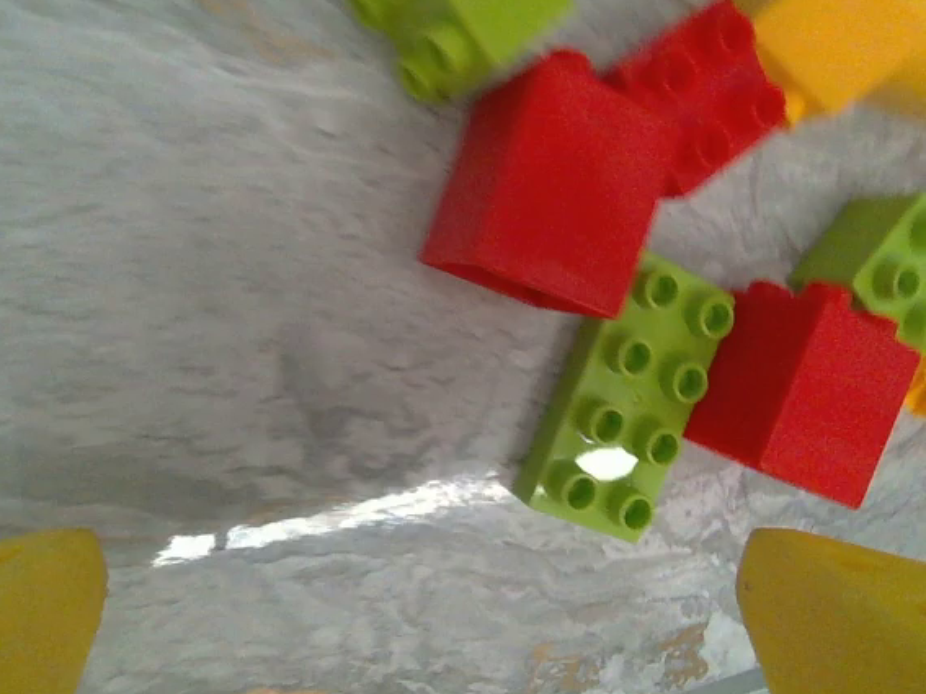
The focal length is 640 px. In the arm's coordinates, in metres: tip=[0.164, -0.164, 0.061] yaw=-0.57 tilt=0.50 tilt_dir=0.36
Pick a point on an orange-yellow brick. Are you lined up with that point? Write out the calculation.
Orange-yellow brick: at (833, 0)
Going straight down, the gripper lands at: (351, 475)
Offset right in the image ≈ 0.096 m
Offset up in the image ≈ 0.100 m
Image right, in the arm's axes = (cos(yaw), sin(yaw)) = (cos(-0.57), sin(-0.57)) = (0.842, -0.540)
Image up, in the arm's axes = (-sin(yaw), cos(yaw)) = (0.540, 0.842)
Move = offset right × image right + offset up × image up = 0.096 × (0.842, -0.540) + 0.100 × (0.540, 0.842) = (0.135, 0.032) m
New position = tip + move = (0.164, -0.164) + (0.135, 0.032) = (0.299, -0.132) m
Length of the move = √(0.135² + 0.032²) = 0.139 m
Lined up (within 0.02 m)? 0.139 ≥ 0.02, so no
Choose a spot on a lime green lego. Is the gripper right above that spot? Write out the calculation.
Lime green lego: at (605, 449)
Going straight down, the gripper lands at: (351, 475)
Offset right in the image ≈ 0.056 m
Offset up in the image ≈ 0.004 m
Image right, in the arm's axes = (cos(yaw), sin(yaw)) = (cos(-0.57), sin(-0.57)) = (0.842, -0.540)
Image up, in the arm's axes = (-sin(yaw), cos(yaw)) = (0.540, 0.842)
Move = offset right × image right + offset up × image up = 0.056 × (0.842, -0.540) + 0.004 × (0.540, 0.842) = (0.049, -0.027) m
New position = tip + move = (0.164, -0.164) + (0.049, -0.027) = (0.213, -0.191) m
Length of the move = √(0.049² + (-0.027)²) = 0.056 m
Lined up (within 0.02 m)? 0.056 ≥ 0.02, so no
